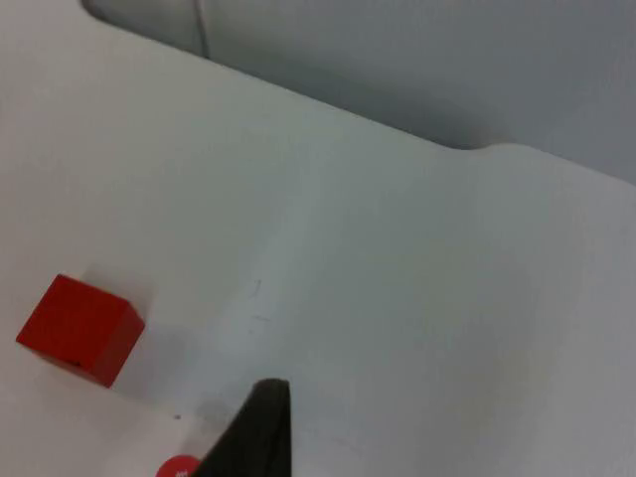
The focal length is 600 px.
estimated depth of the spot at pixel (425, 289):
451 mm
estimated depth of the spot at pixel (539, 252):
472 mm
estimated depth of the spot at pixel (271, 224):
467 mm
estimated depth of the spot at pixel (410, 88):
513 mm
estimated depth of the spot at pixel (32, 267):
437 mm
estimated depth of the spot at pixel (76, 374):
396 mm
